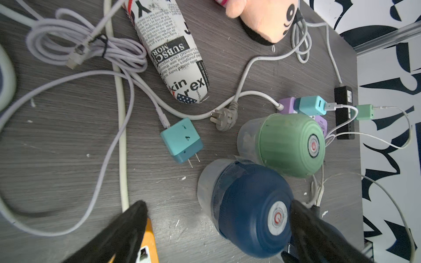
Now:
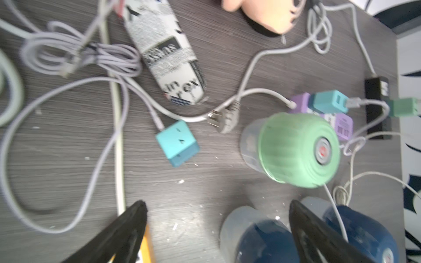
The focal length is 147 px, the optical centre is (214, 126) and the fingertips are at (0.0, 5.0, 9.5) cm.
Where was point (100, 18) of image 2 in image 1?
[112, 10]
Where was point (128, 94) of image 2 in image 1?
[134, 90]
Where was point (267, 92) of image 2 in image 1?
[260, 95]
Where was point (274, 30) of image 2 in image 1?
[270, 39]
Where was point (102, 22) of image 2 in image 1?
[111, 15]
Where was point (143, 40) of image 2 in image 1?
[153, 37]
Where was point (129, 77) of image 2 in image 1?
[135, 73]
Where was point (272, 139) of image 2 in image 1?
[271, 136]
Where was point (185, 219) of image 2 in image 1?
[187, 215]
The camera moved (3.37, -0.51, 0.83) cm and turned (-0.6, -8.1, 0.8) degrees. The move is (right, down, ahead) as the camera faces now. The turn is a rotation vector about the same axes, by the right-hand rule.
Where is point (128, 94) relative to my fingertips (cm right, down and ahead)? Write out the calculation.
In image 1: (134, 90)
Lens distortion: small
With the camera's turn undone = (134, 90) rotated by (0.6, 8.1, -0.8) degrees = (159, 92)
Disparity in x = 159 - 128 = 31 px
Pixels from centre = 159 - 214 = -55 px
Depth = (focal length · move right - pixels from centre · move ahead) / disparity = (147 · 3.37 - (-55) · 0.83) / 31 = (495.39 - (-45.65)) / 31 = 541.04 / 31 = 17.5 cm
Right of the camera ≈ -10.2 cm
Down from the camera ≈ -3.6 cm
Offset = (right, down, depth) - fingertips = (-10.2, -3.6, 17.5) - (0.0, 5.0, 9.5) = (-10.2, -8.6, 8.0) cm
Between the fingers? no
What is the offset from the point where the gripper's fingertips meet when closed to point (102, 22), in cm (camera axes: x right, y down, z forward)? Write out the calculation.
In image 1: (111, 15)
Lens distortion: small
With the camera's turn undone = (111, 15) rotated by (0.6, 8.1, -0.8) degrees = (137, 23)
Disparity in x = 137 - 102 = 35 px
Pixels from centre = 137 - 214 = -77 px
Depth = (focal length · move right - pixels from centre · move ahead) / disparity = (147 · 3.37 - (-77) · 0.83) / 35 = (495.39 - (-63.91)) / 35 = 559.3 / 35 = 16.0 cm
Right of the camera ≈ -12.3 cm
Down from the camera ≈ -10.6 cm
Offset = (right, down, depth) - fingertips = (-12.3, -10.6, 16.0) - (0.0, 5.0, 9.5) = (-12.3, -15.6, 6.5) cm
Between the fingers? no
